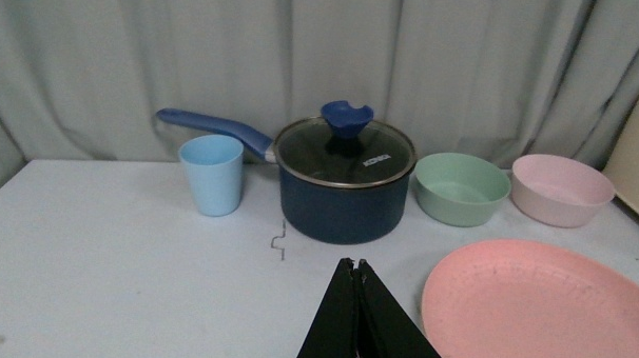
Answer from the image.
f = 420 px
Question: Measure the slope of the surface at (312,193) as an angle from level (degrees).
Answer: 83 degrees

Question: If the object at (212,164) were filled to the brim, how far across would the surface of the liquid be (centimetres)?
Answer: 6.9 cm

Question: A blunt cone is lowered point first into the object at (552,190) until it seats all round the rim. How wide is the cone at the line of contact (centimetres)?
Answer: 11.4 cm

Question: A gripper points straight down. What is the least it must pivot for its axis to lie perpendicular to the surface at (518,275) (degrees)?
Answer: 20 degrees

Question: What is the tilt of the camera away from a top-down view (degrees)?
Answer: 57 degrees

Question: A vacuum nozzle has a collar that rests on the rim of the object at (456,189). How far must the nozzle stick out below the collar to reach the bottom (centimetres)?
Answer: 4.3 cm

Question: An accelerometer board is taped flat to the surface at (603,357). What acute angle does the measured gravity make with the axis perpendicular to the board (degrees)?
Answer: 3 degrees

